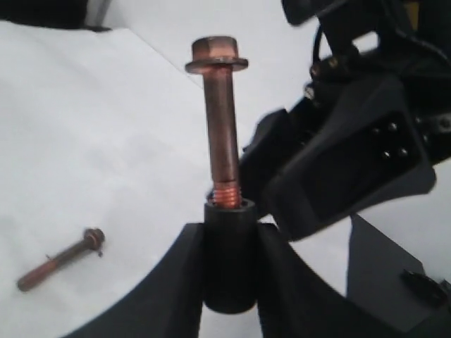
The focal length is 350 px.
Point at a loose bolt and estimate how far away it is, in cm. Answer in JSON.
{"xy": [60, 258], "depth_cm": 26.7}
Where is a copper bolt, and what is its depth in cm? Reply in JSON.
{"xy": [219, 126], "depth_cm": 10.4}
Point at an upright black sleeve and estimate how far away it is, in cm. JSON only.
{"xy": [230, 270], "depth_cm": 10.2}
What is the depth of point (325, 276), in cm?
44.1
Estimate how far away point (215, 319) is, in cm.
29.9
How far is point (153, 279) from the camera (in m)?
0.080
